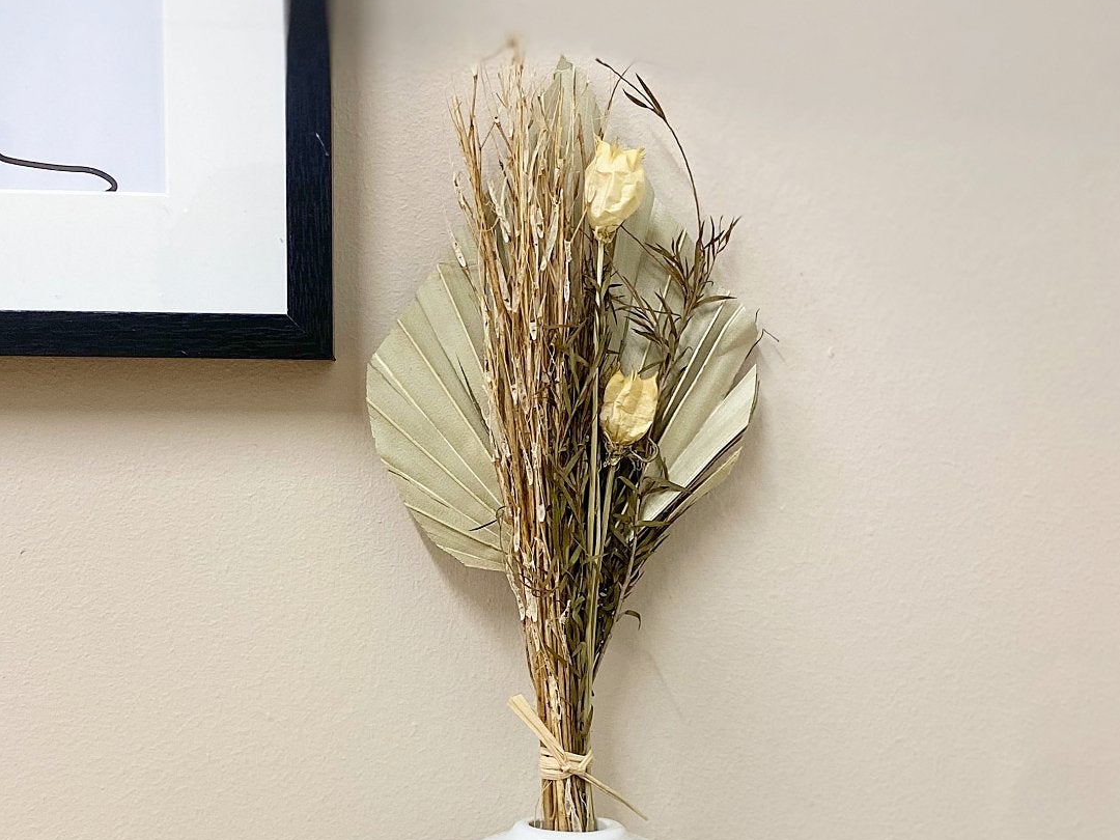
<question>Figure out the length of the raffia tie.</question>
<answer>0.067m.</answer>
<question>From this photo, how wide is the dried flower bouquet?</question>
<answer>0.145m.</answer>
